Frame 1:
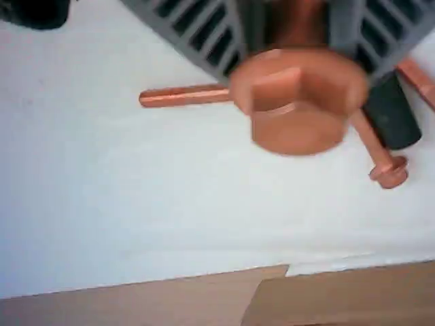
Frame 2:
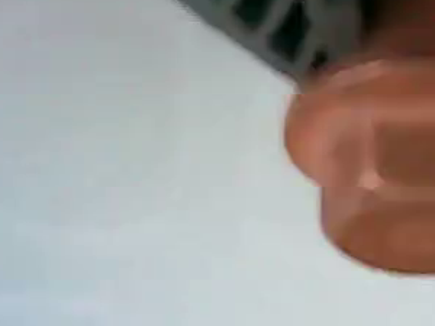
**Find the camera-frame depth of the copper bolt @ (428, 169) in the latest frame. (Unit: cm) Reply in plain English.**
The photo places the copper bolt @ (428, 169) in the latest frame at a depth of 7.2 centimetres.

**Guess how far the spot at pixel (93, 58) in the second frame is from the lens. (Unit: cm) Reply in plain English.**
The spot at pixel (93, 58) in the second frame lies at roughly 31.3 centimetres from the camera.

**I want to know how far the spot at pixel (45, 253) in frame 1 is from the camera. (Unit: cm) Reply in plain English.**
From where the picture was taken, the spot at pixel (45, 253) in frame 1 is about 27.2 centimetres away.

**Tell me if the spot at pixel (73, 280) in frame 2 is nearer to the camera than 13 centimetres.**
no

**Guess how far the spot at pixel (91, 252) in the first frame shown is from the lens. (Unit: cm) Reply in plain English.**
The range from the camera to the spot at pixel (91, 252) in the first frame shown is 27.5 centimetres.

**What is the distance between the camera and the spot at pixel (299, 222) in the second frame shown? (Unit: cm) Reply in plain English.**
In camera coordinates, the spot at pixel (299, 222) in the second frame shown has a depth of 31.3 centimetres.

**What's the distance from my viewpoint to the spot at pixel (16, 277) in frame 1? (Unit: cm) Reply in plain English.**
In camera coordinates, the spot at pixel (16, 277) in frame 1 has a depth of 25.9 centimetres.

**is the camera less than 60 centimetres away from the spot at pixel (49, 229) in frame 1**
yes

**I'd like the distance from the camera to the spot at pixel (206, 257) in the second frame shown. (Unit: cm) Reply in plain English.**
Seen from the camera, the spot at pixel (206, 257) in the second frame shown lies at a depth of 30.4 centimetres.

